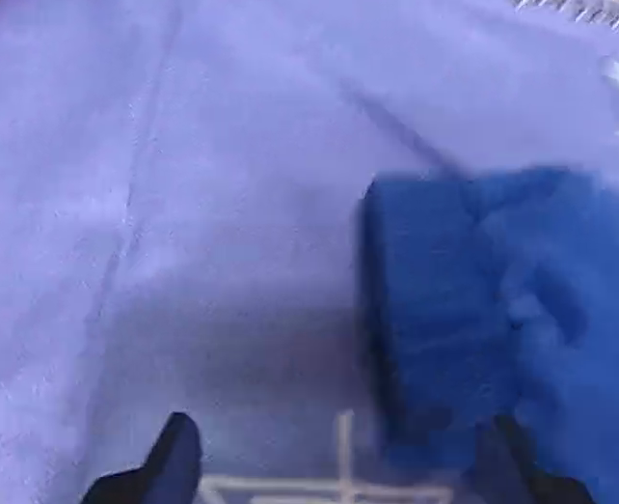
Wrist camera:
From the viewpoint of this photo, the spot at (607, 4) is 34.9 cm away.
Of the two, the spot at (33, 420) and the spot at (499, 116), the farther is the spot at (499, 116).
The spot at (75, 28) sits 28.1 cm from the camera.
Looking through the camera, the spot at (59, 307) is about 20.6 cm away.
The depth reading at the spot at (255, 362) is 20.7 cm.
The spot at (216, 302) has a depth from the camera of 21.7 cm.
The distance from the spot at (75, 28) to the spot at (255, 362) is 20.2 cm.
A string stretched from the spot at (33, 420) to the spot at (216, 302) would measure 7.9 cm.
